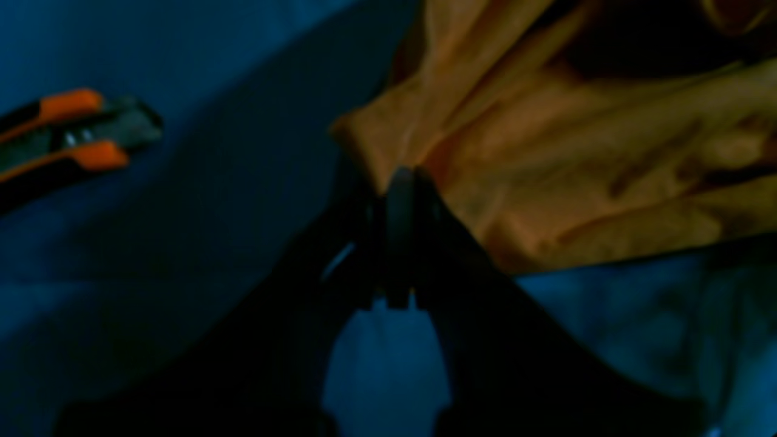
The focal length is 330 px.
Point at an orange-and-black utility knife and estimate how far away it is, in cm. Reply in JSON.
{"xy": [71, 135], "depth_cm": 12.7}
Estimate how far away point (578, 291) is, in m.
0.165
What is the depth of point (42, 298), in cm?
13.9
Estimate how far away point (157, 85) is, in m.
0.139
